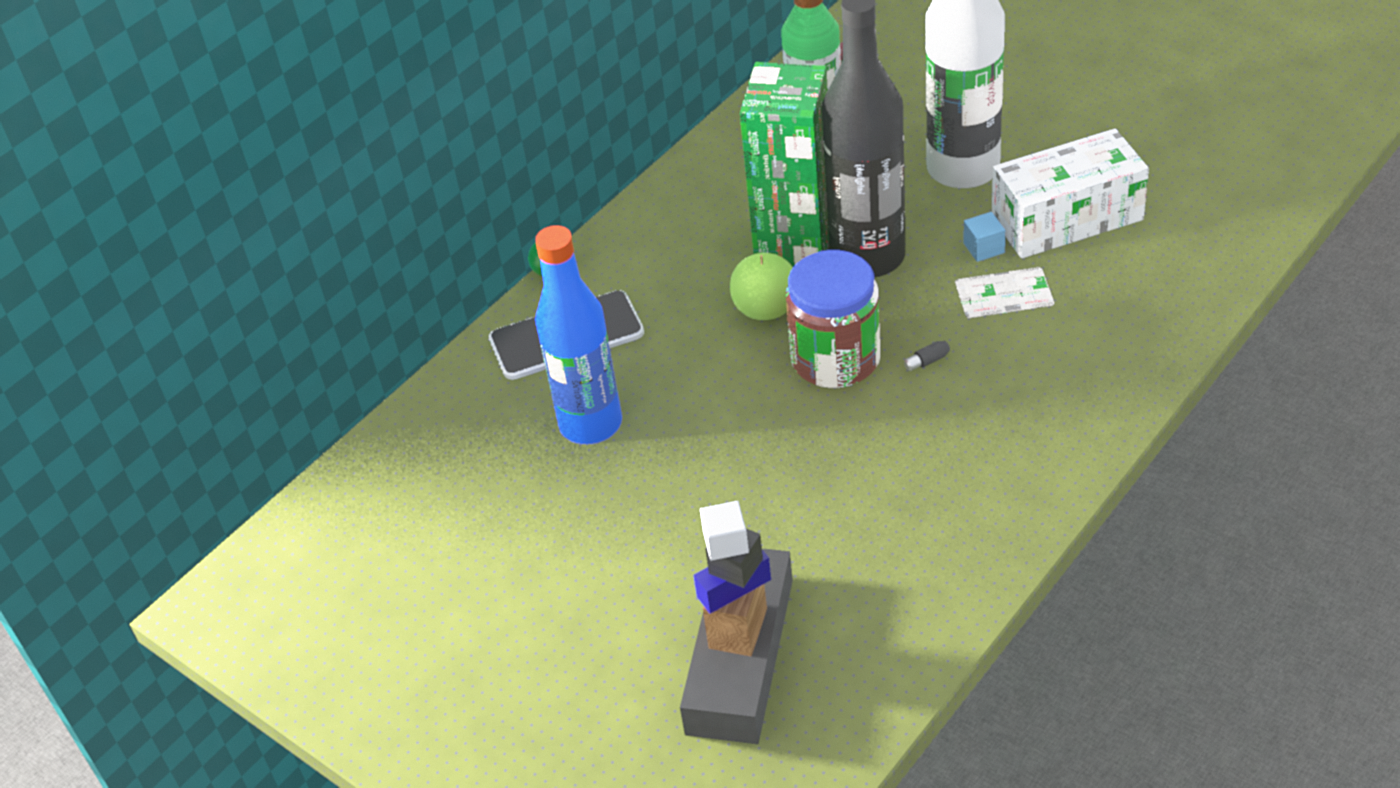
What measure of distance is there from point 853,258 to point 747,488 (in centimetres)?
23.4

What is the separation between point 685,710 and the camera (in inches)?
58.40

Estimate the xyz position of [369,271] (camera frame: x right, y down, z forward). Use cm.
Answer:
(-38.1, -14.1, 215.8)

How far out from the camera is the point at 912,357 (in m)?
1.755

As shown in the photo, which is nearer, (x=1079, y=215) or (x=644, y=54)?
(x=1079, y=215)

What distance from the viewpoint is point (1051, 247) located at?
185.6 centimetres

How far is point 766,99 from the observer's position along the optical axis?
5.728 feet

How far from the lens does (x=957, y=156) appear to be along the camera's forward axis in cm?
190.2

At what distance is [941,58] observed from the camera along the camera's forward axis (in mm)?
1824

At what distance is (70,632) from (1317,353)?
196.2 centimetres

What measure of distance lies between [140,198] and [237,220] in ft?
0.445

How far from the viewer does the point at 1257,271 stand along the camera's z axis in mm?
1810

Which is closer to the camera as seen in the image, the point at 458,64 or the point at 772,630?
the point at 772,630

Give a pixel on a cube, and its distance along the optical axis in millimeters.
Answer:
(724, 530), 1415 millimeters

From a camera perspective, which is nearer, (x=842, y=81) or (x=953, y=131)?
(x=842, y=81)

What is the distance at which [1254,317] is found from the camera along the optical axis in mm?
1776

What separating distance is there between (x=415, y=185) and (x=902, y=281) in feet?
2.061

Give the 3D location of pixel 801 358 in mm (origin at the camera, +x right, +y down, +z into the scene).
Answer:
(94, -33, 1741)
